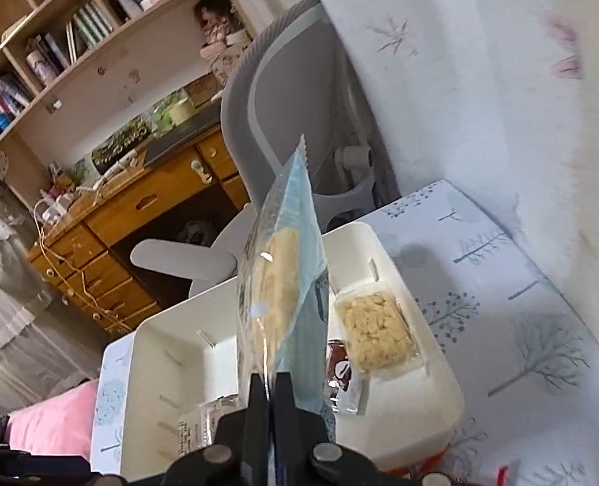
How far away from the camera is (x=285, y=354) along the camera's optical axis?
0.387 ft

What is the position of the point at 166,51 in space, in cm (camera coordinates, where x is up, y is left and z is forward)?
(85.0, 54.4, 128.7)

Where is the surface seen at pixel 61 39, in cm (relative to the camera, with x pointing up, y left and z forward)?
(87.9, 92.1, 101.4)

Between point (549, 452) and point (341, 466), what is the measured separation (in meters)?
0.28

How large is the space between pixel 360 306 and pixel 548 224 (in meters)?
0.22

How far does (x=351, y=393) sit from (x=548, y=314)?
0.23 meters

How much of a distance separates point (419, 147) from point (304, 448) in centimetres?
48.7

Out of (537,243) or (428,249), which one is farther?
(428,249)

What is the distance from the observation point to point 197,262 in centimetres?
57.4

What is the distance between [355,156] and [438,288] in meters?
0.33

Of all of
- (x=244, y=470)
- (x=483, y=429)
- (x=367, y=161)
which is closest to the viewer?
(x=244, y=470)

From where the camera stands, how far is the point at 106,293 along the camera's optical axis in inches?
50.23

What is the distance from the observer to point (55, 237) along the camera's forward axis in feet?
3.55

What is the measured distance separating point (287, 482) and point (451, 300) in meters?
0.35

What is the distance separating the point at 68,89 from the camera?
124.8cm

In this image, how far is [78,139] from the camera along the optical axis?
1.39m

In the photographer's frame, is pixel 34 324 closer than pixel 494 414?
No

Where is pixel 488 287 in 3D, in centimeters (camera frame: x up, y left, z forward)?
(-4.3, -21.6, 35.8)

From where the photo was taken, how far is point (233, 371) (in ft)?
1.36

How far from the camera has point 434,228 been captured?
0.46 metres

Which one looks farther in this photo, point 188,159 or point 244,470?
point 188,159

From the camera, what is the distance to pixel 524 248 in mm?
365

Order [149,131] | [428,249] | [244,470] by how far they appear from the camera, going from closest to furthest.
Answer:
[244,470] < [428,249] < [149,131]
